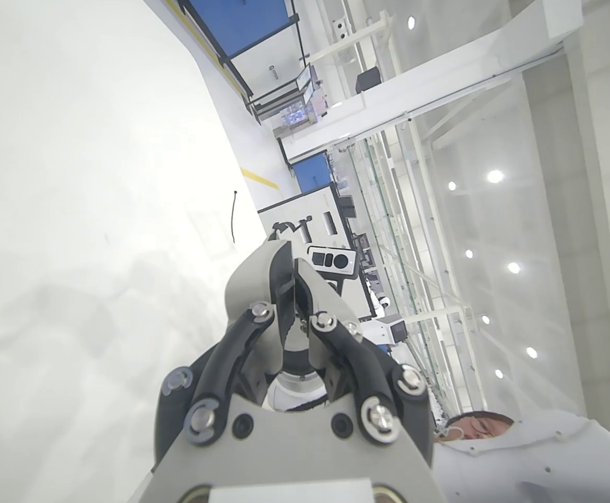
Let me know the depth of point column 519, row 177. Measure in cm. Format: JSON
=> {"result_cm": 287.9}
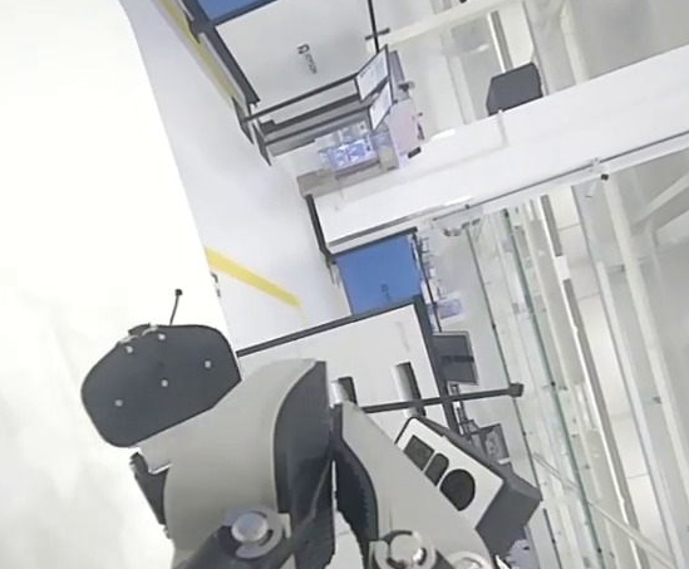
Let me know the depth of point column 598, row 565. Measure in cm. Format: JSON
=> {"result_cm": 466.4}
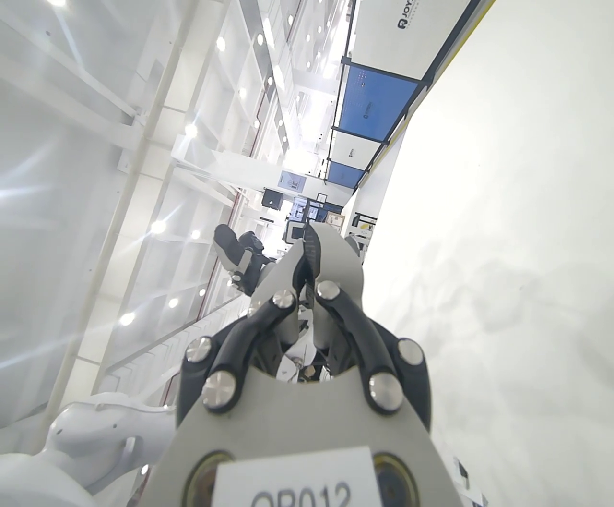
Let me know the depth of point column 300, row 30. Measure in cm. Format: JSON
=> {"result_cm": 742.1}
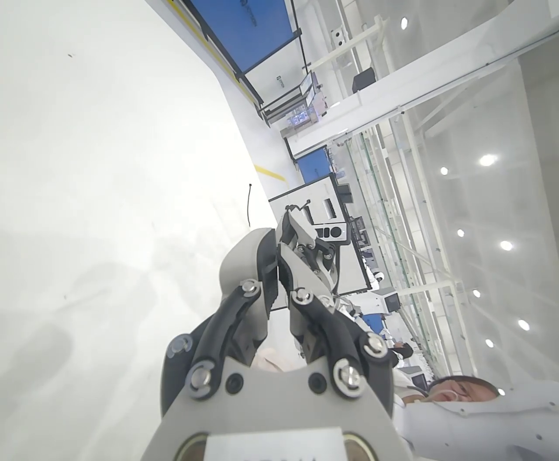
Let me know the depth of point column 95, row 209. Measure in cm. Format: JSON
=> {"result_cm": 16.9}
